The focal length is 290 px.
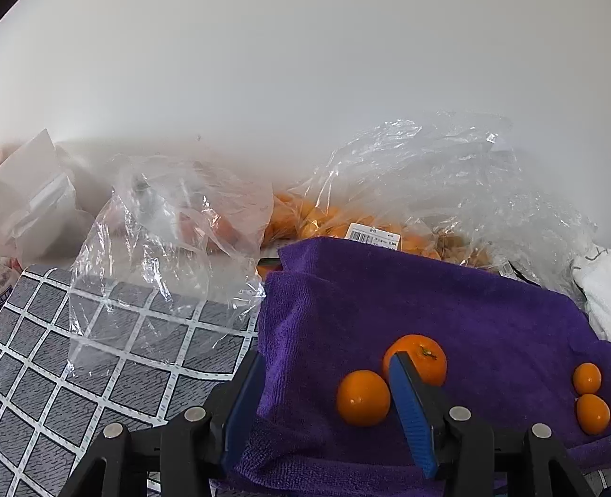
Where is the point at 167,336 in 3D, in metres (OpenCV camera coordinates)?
(-0.100, 0.060, 0.185)

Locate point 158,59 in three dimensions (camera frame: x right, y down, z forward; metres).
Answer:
(-0.219, -0.283, 0.322)

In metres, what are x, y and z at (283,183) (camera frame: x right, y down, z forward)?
(-0.030, -0.089, 0.391)

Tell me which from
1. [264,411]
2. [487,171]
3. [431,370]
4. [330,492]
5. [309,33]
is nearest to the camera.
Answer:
[330,492]

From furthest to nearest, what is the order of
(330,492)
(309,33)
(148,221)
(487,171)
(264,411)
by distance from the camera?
(487,171), (309,33), (148,221), (264,411), (330,492)

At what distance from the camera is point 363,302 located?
24.4cm

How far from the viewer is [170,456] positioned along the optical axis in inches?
2.07

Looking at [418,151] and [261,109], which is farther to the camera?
[261,109]

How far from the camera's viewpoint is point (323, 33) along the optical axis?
0.303 m

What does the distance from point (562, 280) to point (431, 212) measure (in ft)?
0.863

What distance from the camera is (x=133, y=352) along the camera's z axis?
6.69 inches

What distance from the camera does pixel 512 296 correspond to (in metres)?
0.260

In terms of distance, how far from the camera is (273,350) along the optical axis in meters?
0.163

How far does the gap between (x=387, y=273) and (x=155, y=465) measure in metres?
0.242

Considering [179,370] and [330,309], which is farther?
[330,309]

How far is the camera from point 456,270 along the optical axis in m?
0.265

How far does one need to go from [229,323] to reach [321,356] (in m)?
0.075

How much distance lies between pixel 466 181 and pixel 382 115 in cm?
14.0

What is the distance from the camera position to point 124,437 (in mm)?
57

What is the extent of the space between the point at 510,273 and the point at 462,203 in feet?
0.372

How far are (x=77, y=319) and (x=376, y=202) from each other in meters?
0.330

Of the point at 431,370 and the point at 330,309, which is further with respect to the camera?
the point at 330,309

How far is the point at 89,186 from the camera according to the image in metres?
0.416
